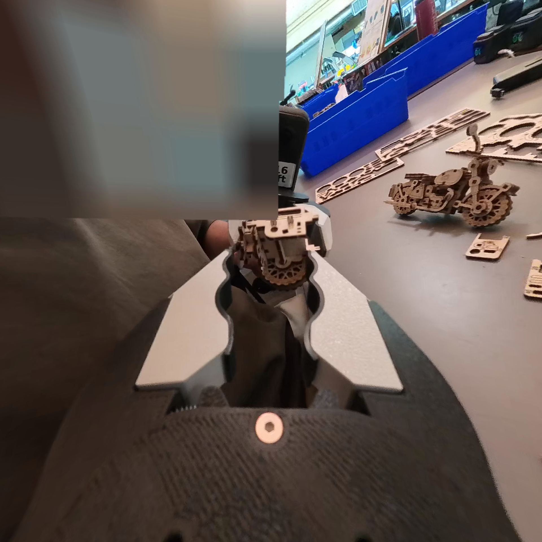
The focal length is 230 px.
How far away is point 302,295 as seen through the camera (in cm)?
29.2

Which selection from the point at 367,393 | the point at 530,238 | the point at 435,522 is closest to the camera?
the point at 435,522

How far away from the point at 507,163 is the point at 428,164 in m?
0.106

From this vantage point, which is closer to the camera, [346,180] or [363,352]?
[363,352]

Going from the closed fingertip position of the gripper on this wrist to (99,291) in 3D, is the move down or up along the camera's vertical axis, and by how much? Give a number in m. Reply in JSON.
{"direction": "down", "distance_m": 0.028}

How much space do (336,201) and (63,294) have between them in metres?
0.419

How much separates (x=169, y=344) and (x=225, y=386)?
13.1 cm

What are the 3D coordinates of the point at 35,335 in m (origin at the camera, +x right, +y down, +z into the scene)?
(-0.122, 0.034, 0.118)

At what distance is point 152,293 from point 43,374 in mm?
84

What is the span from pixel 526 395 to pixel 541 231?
145mm

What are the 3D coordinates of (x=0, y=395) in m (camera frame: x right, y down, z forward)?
(-0.120, 0.055, 0.101)

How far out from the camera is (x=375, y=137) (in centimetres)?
58.6

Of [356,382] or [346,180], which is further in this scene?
[346,180]

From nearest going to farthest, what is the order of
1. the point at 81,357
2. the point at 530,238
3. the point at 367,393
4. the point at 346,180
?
the point at 367,393, the point at 81,357, the point at 530,238, the point at 346,180

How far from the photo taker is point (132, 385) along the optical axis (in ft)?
0.202

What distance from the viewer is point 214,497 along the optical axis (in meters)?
0.041

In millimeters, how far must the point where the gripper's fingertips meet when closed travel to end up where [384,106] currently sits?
606

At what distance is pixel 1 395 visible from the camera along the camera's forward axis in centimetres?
10.1

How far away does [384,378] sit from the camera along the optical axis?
0.064m

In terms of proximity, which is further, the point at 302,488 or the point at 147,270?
the point at 147,270

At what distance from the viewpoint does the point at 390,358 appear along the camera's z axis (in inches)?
2.72

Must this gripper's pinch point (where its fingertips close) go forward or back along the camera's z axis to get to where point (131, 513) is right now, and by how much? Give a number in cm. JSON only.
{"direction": "back", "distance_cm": 11.4}

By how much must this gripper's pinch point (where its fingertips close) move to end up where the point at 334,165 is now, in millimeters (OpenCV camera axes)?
(169, -265, 453)

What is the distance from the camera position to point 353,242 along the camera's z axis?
31.3 cm

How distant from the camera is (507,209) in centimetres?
20.0

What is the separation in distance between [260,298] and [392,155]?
0.385 metres

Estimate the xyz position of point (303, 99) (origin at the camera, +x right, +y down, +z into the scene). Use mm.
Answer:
(335, -1792, 2376)
